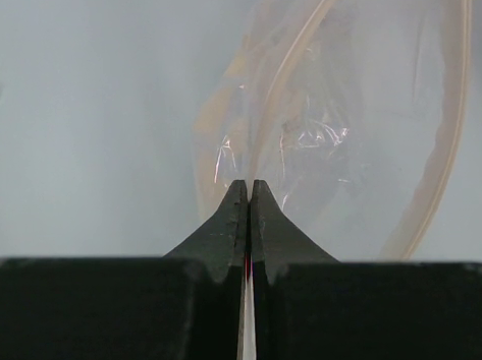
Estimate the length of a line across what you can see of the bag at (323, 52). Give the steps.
Actual span ≈ 19.4 cm
Edges: (247, 30), (464, 93)
Span in pixels = sqrt((464 - 247)^2 + (93 - 30)^2) = 226 px
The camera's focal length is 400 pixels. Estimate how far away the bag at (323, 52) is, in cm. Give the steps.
Depth = focal length * actual span / span in pixels = 400 * 19.4 / 226 = 34.3 cm
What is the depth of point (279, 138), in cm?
33.7
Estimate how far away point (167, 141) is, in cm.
36.0
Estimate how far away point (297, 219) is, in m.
0.32
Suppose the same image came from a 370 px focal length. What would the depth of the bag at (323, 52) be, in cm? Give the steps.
Depth = focal length * actual span / span in pixels = 370 * 19.4 / 226 = 31.8 cm
